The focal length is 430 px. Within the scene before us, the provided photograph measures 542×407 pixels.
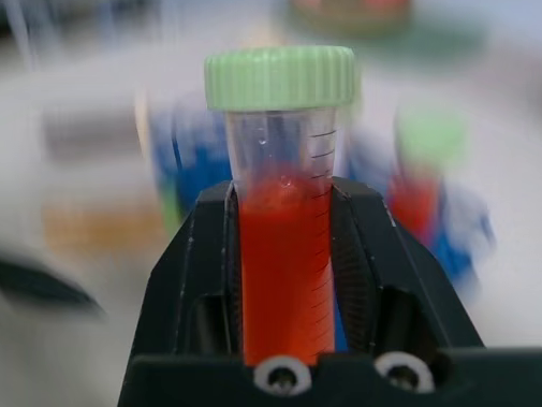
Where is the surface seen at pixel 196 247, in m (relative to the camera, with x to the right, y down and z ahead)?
(-0.013, 0.008, 0.075)

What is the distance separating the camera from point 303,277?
0.102m

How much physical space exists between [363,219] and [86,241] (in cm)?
26.6

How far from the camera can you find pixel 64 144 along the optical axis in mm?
395

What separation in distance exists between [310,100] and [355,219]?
2.4cm

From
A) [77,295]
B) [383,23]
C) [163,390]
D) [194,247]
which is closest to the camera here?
[163,390]

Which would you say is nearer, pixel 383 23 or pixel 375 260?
pixel 375 260

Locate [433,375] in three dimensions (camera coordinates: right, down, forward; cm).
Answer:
(2.2, 2.4, 6.0)

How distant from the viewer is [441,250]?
9.72 inches

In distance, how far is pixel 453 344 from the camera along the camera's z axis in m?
0.066

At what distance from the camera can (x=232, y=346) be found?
6.9 centimetres

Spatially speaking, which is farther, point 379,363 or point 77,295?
point 77,295

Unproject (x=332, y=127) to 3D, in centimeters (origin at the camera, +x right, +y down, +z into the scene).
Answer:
(1.3, -1.6, 9.2)

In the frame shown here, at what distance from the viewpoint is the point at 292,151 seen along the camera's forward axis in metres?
0.087

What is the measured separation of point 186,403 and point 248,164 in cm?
5.1

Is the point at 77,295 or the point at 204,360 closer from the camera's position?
the point at 204,360

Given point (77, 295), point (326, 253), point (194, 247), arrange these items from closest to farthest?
point (194, 247) < point (326, 253) < point (77, 295)

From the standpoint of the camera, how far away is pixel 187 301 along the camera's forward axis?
6.5cm

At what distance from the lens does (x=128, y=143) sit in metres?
0.394

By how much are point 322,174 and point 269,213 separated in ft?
0.047

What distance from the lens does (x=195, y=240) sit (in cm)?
7.8

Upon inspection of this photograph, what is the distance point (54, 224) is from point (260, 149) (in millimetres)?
274

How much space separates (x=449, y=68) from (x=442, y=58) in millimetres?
27
